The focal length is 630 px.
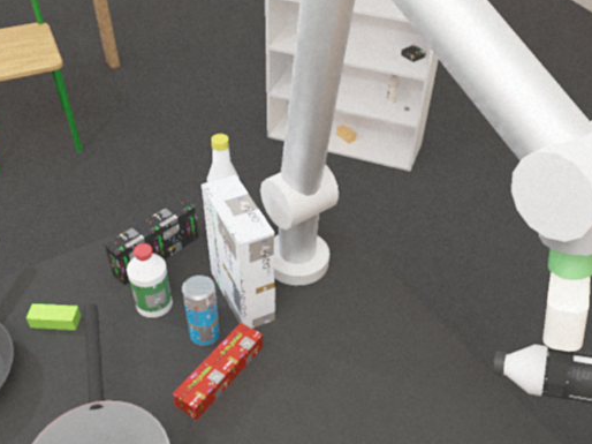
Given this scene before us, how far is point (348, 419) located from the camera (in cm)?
101.0

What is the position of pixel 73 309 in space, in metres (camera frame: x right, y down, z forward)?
(-0.403, 0.158, 1.128)

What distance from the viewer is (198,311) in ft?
3.414

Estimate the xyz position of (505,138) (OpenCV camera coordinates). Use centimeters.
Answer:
(21.9, -8.6, 67.5)

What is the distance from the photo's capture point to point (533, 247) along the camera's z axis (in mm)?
2609

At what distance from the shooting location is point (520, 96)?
2.111ft

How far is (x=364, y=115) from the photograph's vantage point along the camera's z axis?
285.9 centimetres

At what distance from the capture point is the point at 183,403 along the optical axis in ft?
3.243

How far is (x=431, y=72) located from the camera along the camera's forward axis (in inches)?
105.91

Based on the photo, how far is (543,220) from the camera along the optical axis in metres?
0.649

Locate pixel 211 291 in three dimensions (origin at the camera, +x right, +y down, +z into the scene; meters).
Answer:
(-0.139, 0.114, 1.031)

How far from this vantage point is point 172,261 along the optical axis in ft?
4.131
